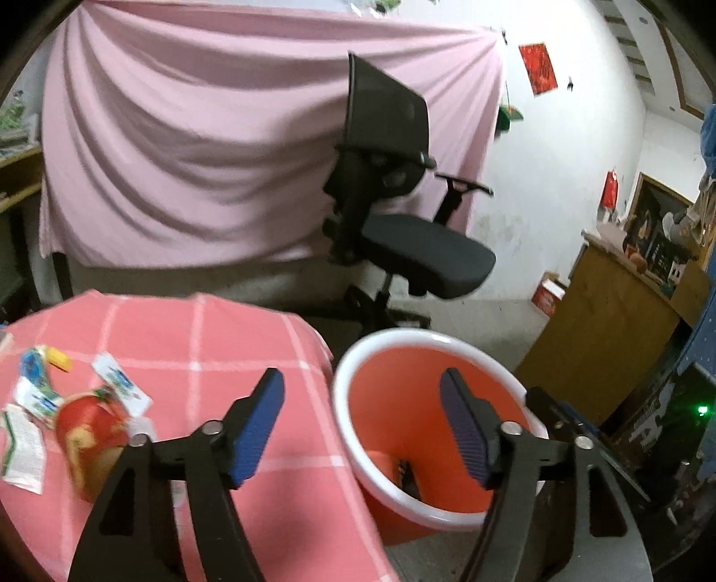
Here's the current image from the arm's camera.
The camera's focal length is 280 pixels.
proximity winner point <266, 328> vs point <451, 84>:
Point <266, 328>
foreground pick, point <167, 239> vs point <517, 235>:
Point <167, 239>
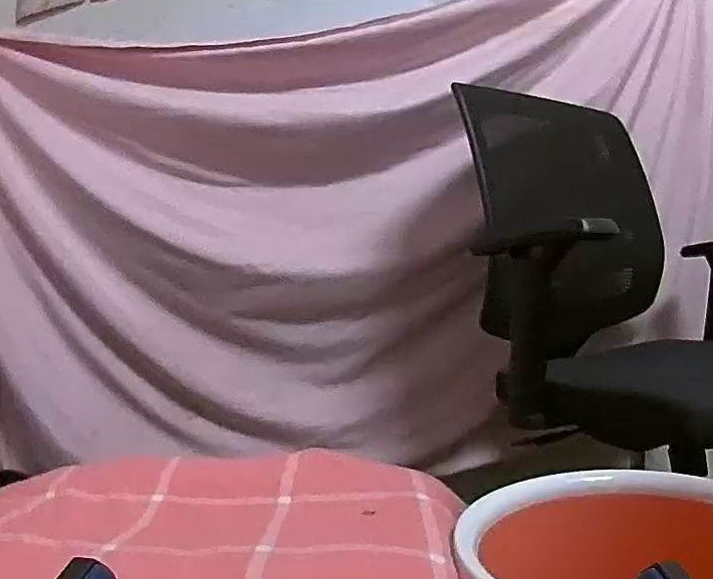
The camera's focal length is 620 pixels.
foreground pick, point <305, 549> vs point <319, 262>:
Point <305, 549>
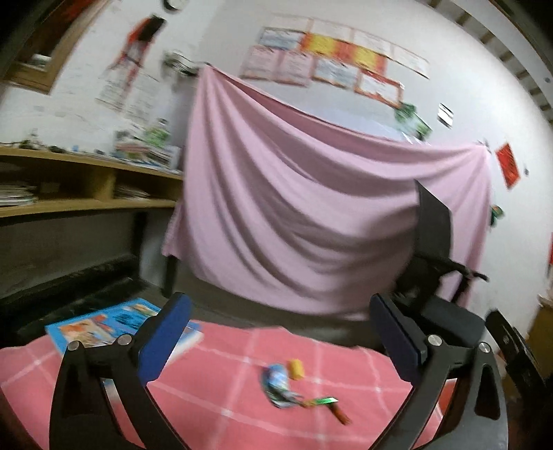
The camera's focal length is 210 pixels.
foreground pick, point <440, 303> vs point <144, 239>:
Point <440, 303>
